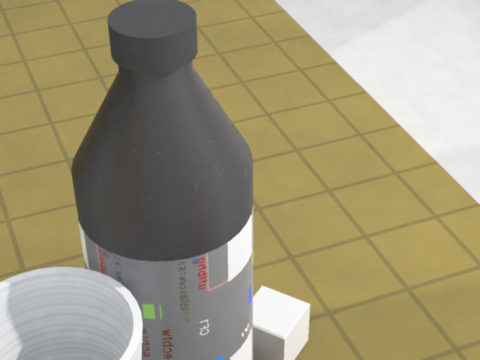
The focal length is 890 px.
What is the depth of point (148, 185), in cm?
30.9
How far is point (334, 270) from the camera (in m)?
0.492
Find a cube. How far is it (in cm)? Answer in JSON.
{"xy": [278, 325], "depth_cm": 42.2}
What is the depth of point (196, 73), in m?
0.317
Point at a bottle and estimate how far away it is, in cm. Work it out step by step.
Position in the image: (169, 191)
Edges: (72, 179), (253, 179)
Size in pixels = 253 - 72 = 181 px
Real size ≈ 6.6 cm
Distance from the camera = focal length × real size / size in pixels = 890 × 6.6 / 181 = 32.5 cm
